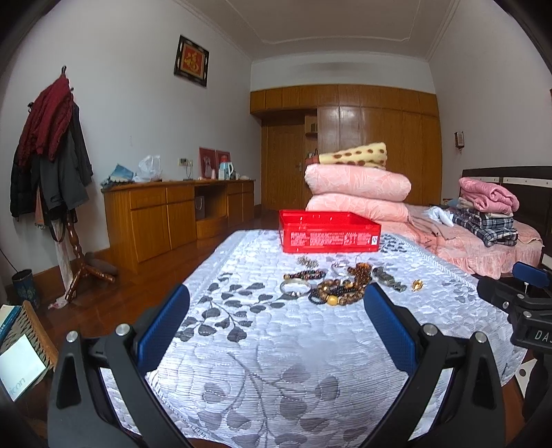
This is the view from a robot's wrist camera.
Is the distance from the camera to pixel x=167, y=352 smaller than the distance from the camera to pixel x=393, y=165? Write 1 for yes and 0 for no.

1

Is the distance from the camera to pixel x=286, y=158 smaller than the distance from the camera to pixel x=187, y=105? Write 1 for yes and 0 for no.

0

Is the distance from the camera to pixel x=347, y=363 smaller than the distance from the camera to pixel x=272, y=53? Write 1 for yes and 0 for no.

1

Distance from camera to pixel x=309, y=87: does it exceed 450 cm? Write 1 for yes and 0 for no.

0

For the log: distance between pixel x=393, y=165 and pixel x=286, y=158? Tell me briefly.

About 218 cm.

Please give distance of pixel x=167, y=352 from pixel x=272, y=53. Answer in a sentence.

It comes to 476 cm.

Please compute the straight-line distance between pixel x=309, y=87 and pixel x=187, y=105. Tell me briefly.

Around 235 cm.

